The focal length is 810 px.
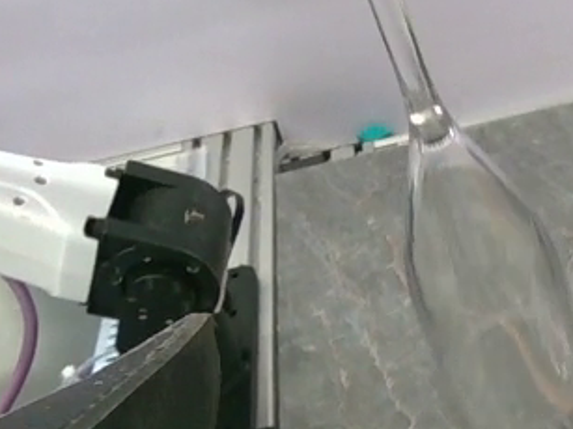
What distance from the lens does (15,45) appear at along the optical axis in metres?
0.737

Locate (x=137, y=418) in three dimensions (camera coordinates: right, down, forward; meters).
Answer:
(-0.019, 0.027, 0.110)

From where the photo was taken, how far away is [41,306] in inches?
26.10

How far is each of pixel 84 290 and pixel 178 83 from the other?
1.154 feet

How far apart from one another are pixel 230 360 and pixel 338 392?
7.2 cm

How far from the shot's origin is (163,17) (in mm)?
719

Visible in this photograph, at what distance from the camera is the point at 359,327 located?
540 mm

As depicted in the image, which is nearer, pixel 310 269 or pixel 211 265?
pixel 211 265

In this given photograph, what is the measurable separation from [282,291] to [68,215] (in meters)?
0.198

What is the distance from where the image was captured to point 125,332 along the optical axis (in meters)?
0.454

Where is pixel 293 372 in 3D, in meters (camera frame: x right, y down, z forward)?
(0.006, 0.102, 0.525)

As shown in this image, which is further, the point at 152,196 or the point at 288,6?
the point at 288,6

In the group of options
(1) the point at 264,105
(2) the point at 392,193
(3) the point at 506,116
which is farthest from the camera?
(1) the point at 264,105

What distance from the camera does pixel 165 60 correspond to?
2.438 ft

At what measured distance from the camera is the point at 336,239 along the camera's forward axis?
0.620 m

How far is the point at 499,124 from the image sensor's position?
68.1 cm

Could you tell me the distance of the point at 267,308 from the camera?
581mm

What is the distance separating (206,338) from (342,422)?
1.174 feet

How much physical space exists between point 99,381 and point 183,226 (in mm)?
337

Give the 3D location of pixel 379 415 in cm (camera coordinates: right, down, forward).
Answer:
(5.6, 12.0, 47.7)

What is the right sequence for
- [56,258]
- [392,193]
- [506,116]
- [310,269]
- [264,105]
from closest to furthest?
[56,258] < [310,269] < [392,193] < [506,116] < [264,105]

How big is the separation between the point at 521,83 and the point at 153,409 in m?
0.696

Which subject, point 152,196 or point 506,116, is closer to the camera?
point 152,196
